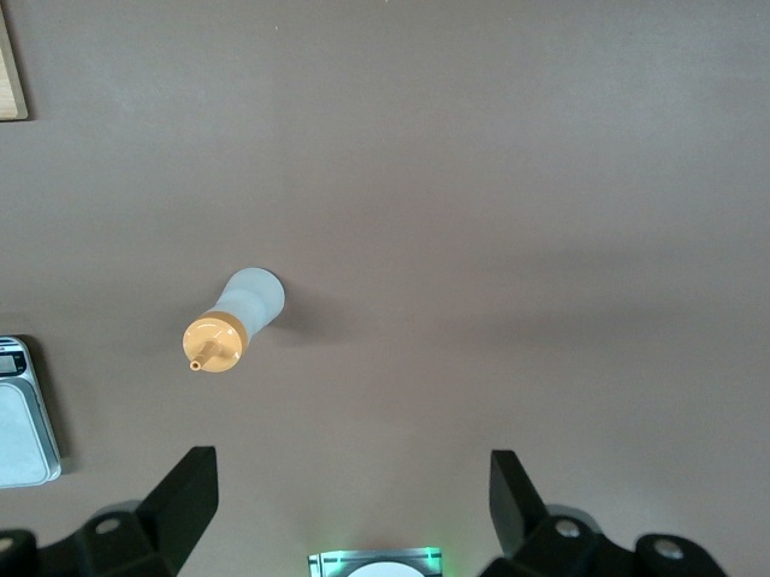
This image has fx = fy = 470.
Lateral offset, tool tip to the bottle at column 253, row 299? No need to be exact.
Left 13 centimetres
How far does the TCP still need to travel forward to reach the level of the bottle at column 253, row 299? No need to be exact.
33 centimetres
